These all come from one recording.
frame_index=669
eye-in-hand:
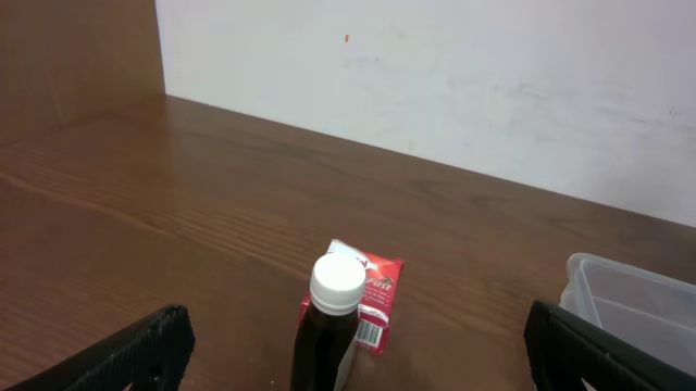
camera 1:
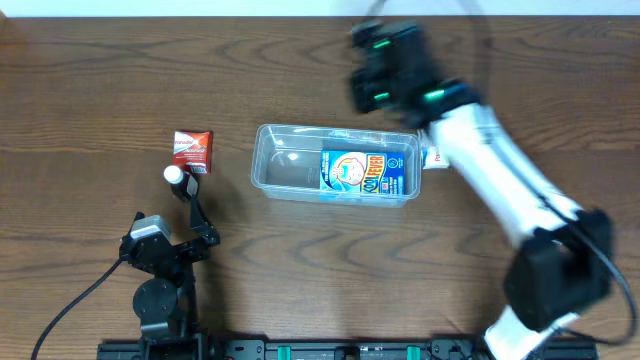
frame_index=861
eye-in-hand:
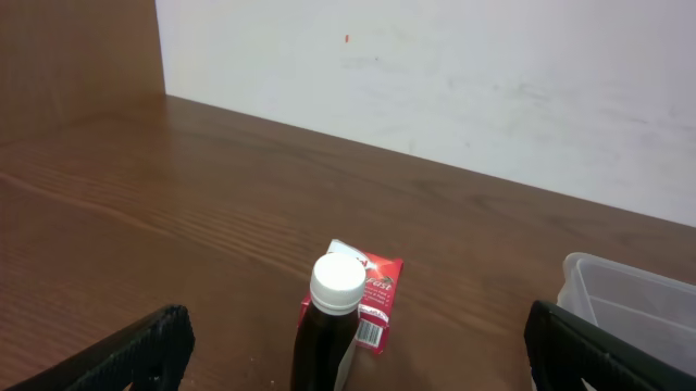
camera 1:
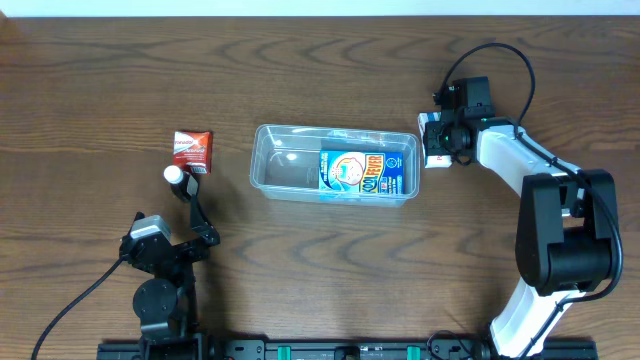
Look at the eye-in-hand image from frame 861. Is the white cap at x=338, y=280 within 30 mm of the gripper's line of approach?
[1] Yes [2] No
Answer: 2
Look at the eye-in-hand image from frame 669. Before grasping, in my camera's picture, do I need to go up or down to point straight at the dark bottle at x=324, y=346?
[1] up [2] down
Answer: 2
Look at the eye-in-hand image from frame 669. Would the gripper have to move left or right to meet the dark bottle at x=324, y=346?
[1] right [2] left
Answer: 2
